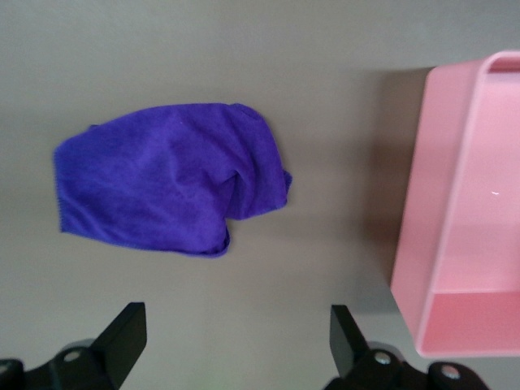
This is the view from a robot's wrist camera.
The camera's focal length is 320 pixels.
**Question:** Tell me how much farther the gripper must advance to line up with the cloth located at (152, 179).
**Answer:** 8.6 in.

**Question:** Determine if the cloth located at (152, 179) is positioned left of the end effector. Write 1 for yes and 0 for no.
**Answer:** 1

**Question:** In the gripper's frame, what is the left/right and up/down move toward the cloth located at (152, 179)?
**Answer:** Left: 4.6 in; up: 2.2 in.

